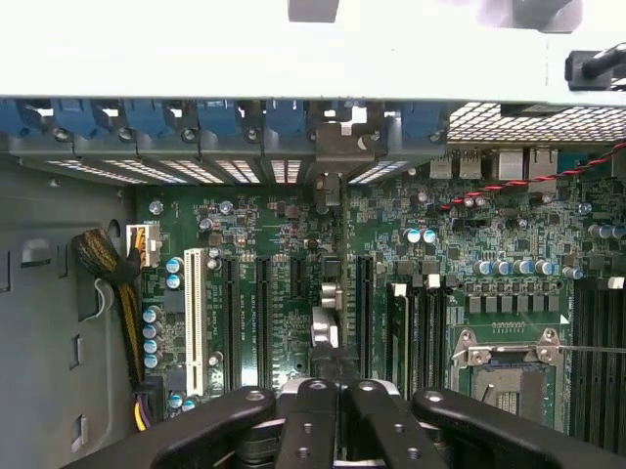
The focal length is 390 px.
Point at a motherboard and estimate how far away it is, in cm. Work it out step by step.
Location: (448, 290)
Edge pixels: (140, 283), (584, 299)
Apparent span = √((584 − 140)² + (299 − 283)²) = 444 px
True span ≈ 28.2 cm
Distance from the camera = focal length × true span / apparent span = 390 × 28.2 / 444 = 24.8 cm
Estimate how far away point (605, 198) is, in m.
0.249
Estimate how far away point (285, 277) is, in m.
0.238
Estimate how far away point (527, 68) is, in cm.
8.9
